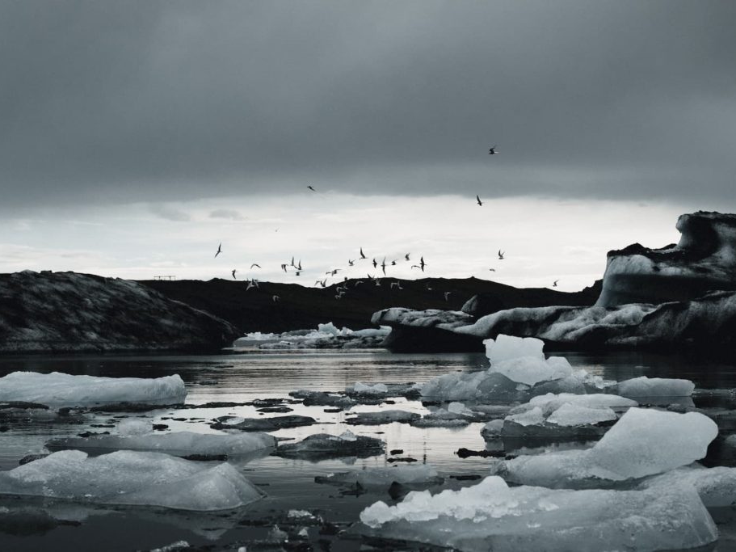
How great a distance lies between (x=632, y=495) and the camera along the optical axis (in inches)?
269

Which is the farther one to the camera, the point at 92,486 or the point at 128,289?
the point at 128,289

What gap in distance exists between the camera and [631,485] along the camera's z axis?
8.49 metres

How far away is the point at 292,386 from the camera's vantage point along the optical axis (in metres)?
22.7

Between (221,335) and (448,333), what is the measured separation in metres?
21.1

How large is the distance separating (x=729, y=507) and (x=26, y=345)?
158 feet

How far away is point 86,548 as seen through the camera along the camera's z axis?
249 inches

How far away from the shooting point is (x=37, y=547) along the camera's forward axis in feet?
20.8

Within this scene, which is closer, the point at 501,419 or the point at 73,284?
the point at 501,419

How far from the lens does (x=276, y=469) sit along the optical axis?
9.52 m

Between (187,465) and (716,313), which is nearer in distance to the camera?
(187,465)

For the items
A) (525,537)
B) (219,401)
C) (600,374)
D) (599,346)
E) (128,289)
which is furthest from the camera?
(128,289)

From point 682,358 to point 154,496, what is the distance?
33.8 meters

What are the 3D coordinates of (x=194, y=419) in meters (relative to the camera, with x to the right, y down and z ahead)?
(-2.89, 2.39, 14.47)

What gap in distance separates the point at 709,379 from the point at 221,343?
48256 millimetres

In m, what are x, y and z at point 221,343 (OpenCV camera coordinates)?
(-11.41, 5.30, 67.92)

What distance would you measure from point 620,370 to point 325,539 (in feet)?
75.9

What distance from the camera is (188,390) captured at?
2113cm

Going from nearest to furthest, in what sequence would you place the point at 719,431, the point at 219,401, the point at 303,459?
the point at 303,459
the point at 719,431
the point at 219,401

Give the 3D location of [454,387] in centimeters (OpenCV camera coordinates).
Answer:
(187, 241, 1879)

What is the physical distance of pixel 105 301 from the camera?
5670 centimetres

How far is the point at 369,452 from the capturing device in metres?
10.8

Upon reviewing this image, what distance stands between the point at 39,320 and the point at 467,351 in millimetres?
25699
